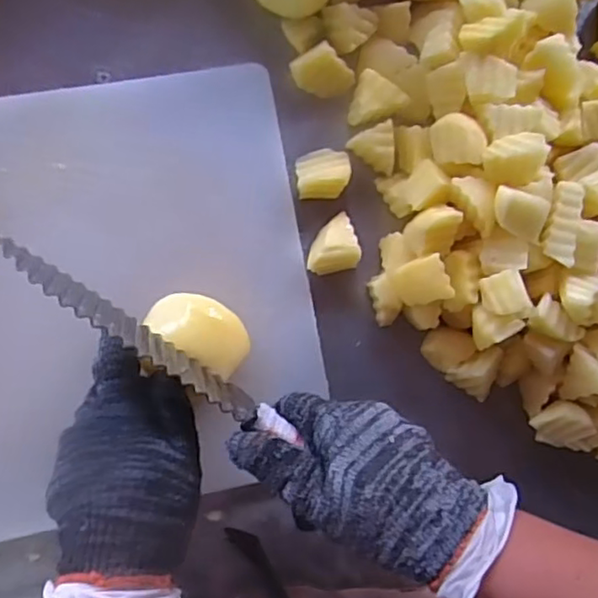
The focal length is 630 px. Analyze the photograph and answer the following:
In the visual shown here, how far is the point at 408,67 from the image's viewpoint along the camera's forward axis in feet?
1.280

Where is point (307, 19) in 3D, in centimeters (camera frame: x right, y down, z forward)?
(0.5, -17.7, 39.9)

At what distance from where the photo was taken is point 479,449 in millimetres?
421

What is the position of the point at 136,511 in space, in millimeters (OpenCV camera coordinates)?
(-74, 97, 287)

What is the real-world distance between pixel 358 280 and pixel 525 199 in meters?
0.114

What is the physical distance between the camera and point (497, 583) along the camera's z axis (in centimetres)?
28.3

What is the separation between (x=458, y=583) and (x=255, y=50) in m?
0.325

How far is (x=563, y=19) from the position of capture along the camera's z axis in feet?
1.282

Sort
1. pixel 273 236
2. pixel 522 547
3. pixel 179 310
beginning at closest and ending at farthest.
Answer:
pixel 522 547, pixel 179 310, pixel 273 236

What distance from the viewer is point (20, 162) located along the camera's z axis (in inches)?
14.43

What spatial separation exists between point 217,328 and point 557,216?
0.210 metres

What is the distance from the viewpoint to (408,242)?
380 mm

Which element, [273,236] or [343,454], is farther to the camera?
[273,236]

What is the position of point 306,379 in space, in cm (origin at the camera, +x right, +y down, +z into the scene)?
(0.4, 5.0, 38.9)

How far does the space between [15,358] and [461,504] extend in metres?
0.269

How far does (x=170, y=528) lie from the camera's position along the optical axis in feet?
0.970

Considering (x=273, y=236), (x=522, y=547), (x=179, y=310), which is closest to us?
(x=522, y=547)

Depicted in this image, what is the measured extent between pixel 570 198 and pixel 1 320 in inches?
13.62

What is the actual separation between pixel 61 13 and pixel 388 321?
278 millimetres

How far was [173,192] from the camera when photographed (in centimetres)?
37.9

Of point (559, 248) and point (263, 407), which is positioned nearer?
point (263, 407)

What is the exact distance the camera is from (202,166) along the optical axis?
381mm

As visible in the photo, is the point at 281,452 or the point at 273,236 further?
the point at 273,236
